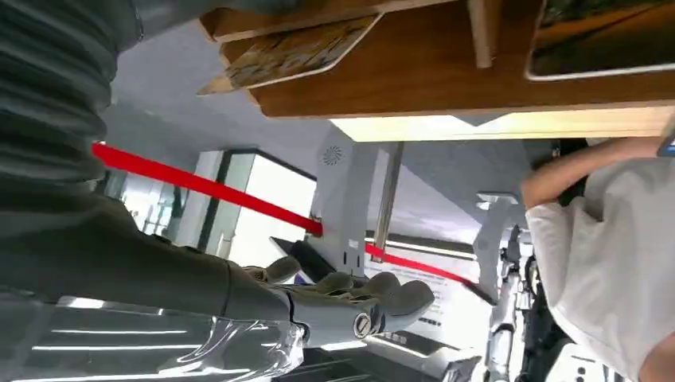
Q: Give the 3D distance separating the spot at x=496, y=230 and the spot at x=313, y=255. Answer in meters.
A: 2.47
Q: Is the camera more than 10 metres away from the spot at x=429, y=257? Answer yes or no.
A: No
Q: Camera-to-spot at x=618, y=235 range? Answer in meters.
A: 0.65
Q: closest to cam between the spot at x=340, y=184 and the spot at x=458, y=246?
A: spot at x=340, y=184
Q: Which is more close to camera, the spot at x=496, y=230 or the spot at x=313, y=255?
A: spot at x=313, y=255
